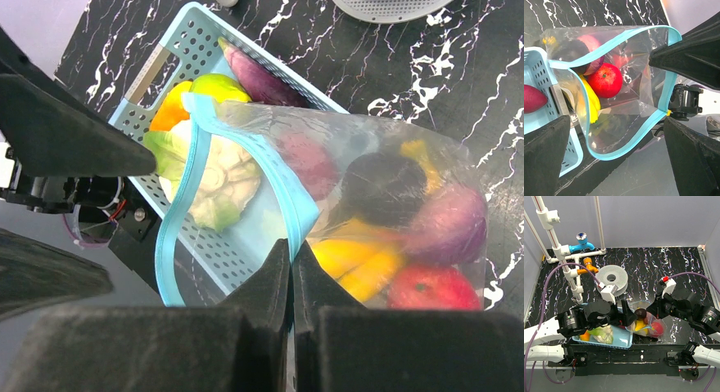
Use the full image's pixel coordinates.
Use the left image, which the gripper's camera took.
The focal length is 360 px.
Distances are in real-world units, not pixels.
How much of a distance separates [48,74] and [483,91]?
736mm

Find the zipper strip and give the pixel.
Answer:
(284, 208)

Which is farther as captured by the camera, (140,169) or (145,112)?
(145,112)

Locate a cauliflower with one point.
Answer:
[224,183]

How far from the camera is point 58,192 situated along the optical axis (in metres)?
0.454

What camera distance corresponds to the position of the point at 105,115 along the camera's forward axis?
60.4 centimetres

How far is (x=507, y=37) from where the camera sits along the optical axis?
32.7cm

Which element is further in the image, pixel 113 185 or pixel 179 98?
pixel 113 185

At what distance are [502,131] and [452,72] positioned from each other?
0.261 ft

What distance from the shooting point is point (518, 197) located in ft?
1.009

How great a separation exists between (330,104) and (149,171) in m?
0.180

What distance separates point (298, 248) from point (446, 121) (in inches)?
11.69

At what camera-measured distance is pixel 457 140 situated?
33.9 cm

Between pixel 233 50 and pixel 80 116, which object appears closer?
pixel 80 116

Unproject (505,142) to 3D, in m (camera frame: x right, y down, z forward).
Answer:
(0.234, -0.052, 0.318)

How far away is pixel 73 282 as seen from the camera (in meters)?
0.141

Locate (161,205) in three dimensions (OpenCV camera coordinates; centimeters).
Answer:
(-11.1, 1.1, 41.2)

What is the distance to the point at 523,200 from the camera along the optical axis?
0.305m

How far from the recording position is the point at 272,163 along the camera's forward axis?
0.466 ft
